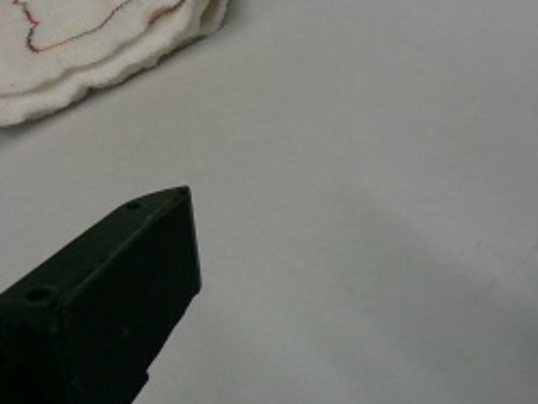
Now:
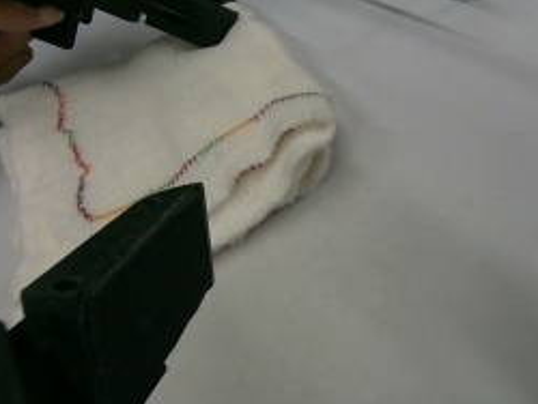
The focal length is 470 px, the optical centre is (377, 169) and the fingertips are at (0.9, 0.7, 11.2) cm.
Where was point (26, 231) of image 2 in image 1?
out of view
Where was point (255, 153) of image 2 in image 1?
[168, 0]
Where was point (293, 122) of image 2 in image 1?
out of view
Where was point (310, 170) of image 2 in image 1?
[210, 11]
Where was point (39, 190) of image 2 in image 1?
out of view
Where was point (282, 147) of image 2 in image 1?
out of view
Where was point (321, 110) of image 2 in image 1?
out of view
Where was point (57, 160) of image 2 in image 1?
[11, 19]
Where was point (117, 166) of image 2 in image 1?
[60, 19]
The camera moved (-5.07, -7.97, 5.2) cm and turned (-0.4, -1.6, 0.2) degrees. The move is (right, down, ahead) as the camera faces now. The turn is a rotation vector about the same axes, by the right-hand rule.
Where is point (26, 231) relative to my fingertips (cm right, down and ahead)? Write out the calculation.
Match in image 1: out of view, so can't triangulate
Estimated depth ≈ 18.9 cm
Right of the camera ≈ -14.3 cm
Down from the camera ≈ 2.5 cm
Offset = (right, down, depth) - fingertips = (-14.3, 2.5, 18.9) - (0.9, 0.7, 11.2) = (-15.2, 1.8, 7.7) cm
Is that point where the fingertips would close? no
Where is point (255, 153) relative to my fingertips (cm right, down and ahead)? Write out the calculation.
Match in image 1: (168, 0)
Lens distortion: small
With the camera's turn undone = (168, 0) rotated by (0.4, 1.6, -0.2) degrees = (182, -1)
Shift in y = -1 - 153 = -154 px
Pixels from centre = -1 - 169 = -170 px
Depth = (focal length × move down - pixels from centre × move ahead) / shift = (470 × (-7.97) - (-170) × 5.2) / (-154) = (-3745.9 - (-884)) / (-154) = -2861.9 / (-154) = 18.6 cm
Right of the camera = (x - centre x) × depth / focal length = (255 - 377) × 18.6 / 470 = -4.8 cm
Down from the camera = (y - centre y) × depth / focal length = (153 - 169) × 18.6 / 470 = -0.6 cm
Offset = (right, down, depth) - fingertips = (-4.8, -0.6, 18.6) - (0.9, 0.7, 11.2) = (-5.7, -1.3, 7.4) cm
Is that point where the fingertips would close? no
